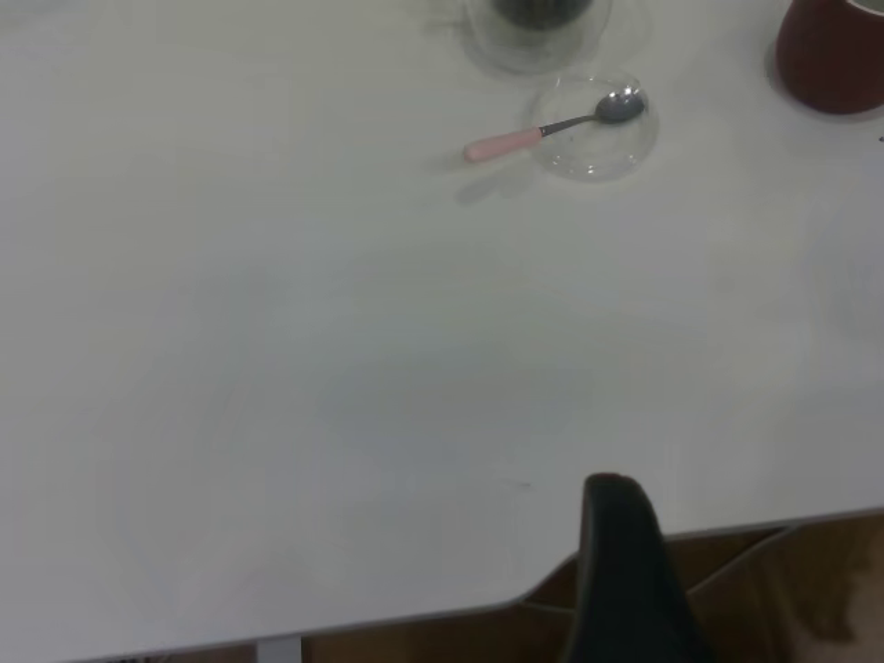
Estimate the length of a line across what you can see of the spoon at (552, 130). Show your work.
Actual span ~ 12.9 cm
Edge pixels: (470, 161), (643, 98)
Span in the image = sqrt((643 - 470)**2 + (161 - 98)**2) = 184 px
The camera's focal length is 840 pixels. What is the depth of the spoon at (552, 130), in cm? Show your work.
Depth = focal length * actual span / span in the image = 840 * 12.9 / 184 = 58.9 cm
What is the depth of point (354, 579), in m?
0.457
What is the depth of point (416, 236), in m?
0.549
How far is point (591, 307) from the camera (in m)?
0.523
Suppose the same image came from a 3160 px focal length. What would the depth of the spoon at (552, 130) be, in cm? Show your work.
Depth = focal length * actual span / span in the image = 3160 * 12.9 / 184 = 221.5 cm
